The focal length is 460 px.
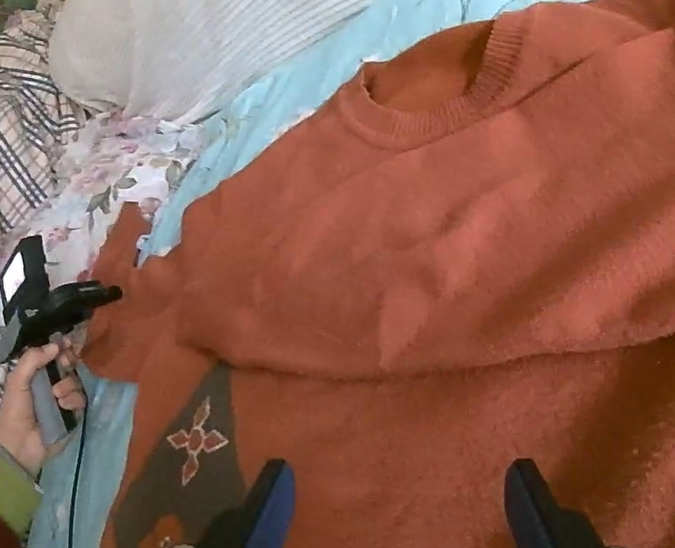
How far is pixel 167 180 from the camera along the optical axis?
0.630 meters

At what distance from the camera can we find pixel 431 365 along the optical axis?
178mm

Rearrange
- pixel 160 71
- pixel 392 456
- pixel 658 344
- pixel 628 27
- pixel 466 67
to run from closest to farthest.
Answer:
pixel 658 344, pixel 392 456, pixel 628 27, pixel 466 67, pixel 160 71

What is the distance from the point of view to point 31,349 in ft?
1.248

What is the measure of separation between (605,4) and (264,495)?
1.009ft

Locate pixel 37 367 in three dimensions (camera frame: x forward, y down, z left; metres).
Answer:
(0.379, 0.077, 0.299)

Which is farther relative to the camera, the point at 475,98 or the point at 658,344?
the point at 475,98

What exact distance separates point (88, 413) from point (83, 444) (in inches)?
1.68

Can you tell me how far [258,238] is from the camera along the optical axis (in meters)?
0.335

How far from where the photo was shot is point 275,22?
0.492 m

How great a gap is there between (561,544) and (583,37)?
0.255 m

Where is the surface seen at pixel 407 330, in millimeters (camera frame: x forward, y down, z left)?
(196, 24, -30)

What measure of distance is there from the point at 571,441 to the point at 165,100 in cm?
70.5

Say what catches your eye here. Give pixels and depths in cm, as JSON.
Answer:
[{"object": "rust-orange knitted sweater", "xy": [553, 276], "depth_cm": 15.9}]

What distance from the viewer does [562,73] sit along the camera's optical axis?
0.217 meters

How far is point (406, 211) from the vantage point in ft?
0.802

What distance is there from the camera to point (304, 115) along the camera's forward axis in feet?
1.375

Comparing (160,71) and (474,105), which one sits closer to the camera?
(474,105)
